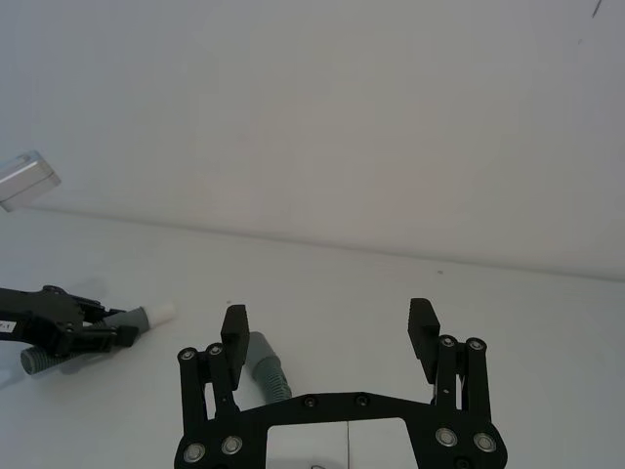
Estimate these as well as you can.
Query: From the camera, how far is point (570, 423)? Use centimeters. Number only.
Result: 32.0
Query: What's the distance between point (200, 164) and point (570, 423)? Use centimeters. Number only.
Result: 50.6
Query: What's the distance from my viewpoint to point (431, 275)? Use centimeters. Number only.
Result: 48.6
Query: Determine whether point (493, 275) is positioned at a distance of less than 20 cm from the camera.
Result: no
Query: does point (113, 188) exceed 100 cm in distance from the camera
Result: no
Query: Is the separation between point (200, 164) and the camera under 100 cm?
Result: yes
